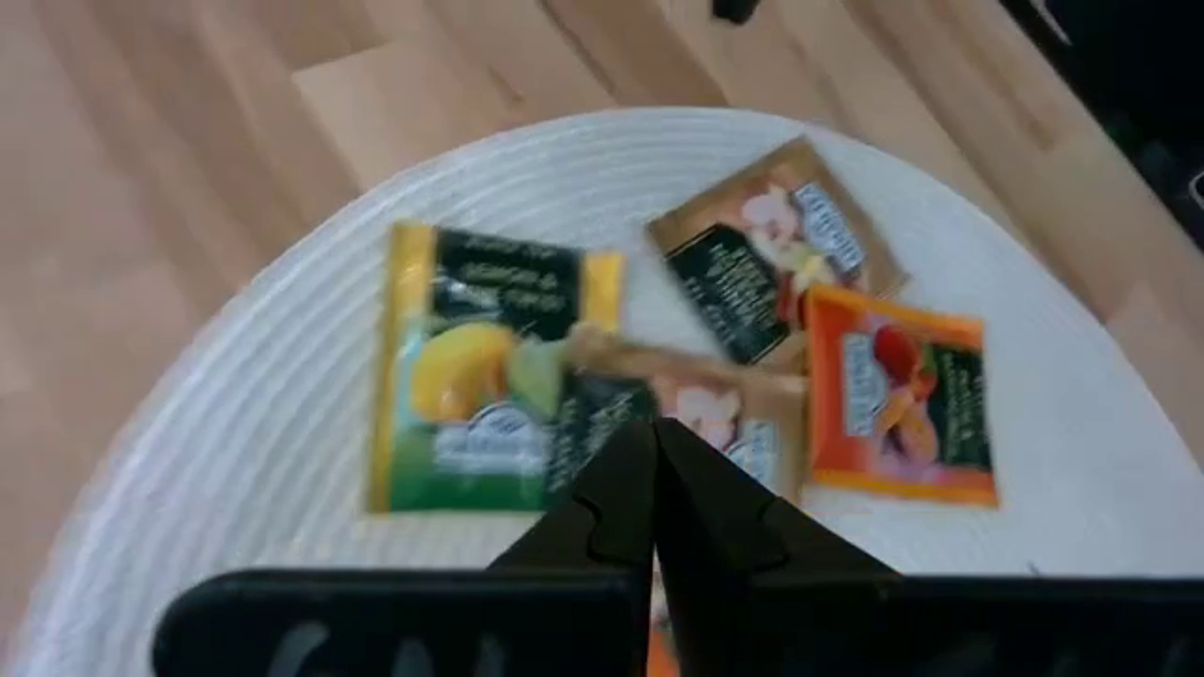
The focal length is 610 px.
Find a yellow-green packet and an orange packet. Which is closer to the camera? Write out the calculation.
Yellow-green packet: at (491, 294), depth ≈ 17.0 cm
Orange packet: at (900, 435), depth ≈ 19.4 cm
Compare the depths: 17.0 < 19.4
Closer: yellow-green packet
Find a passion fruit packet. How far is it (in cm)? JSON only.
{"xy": [776, 234], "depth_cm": 20.3}
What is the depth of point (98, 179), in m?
0.16
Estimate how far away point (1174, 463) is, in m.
0.23
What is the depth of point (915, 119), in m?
0.25
